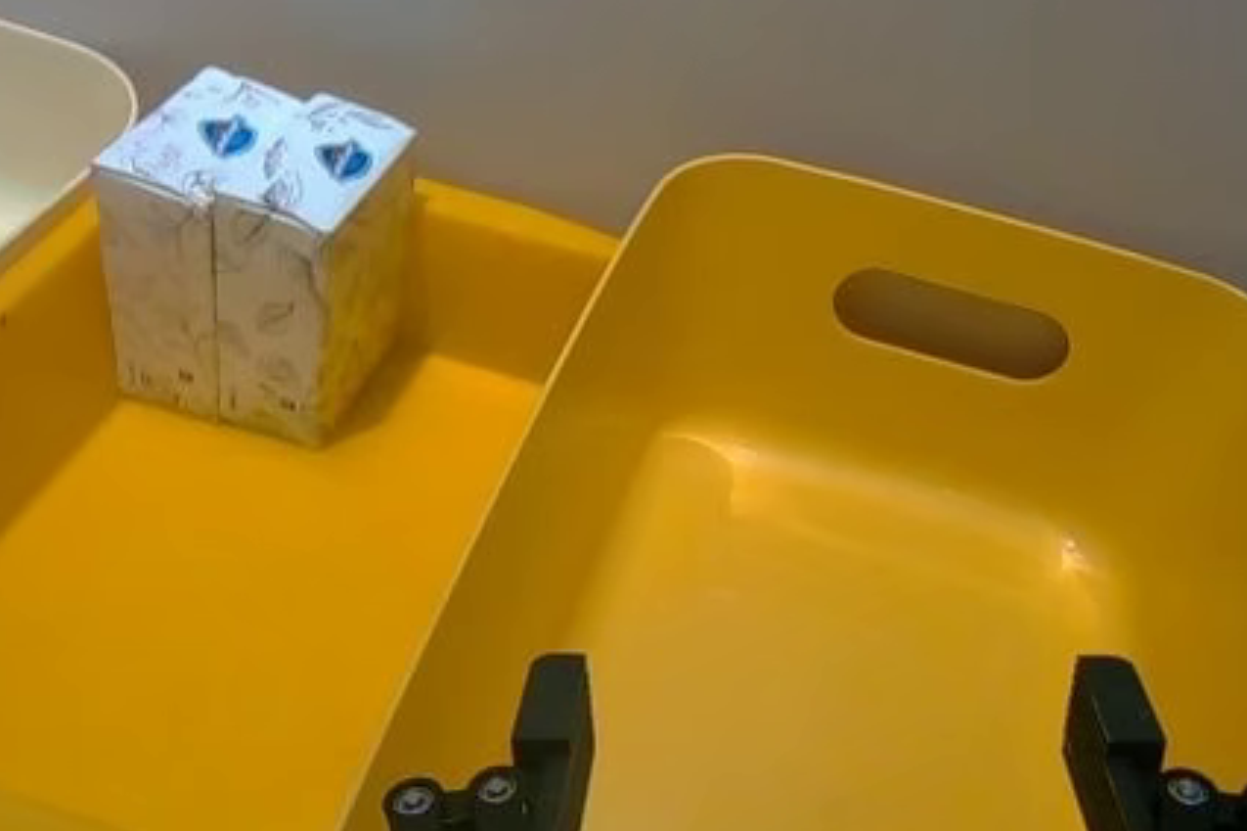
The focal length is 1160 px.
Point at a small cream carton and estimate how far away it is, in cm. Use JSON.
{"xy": [318, 209], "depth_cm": 32.8}
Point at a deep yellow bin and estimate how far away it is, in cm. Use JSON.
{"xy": [831, 556], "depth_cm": 41.0}
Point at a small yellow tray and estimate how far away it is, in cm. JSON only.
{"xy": [121, 629], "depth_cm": 34.0}
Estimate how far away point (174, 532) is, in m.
0.365
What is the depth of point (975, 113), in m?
0.345
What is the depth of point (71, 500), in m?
0.364
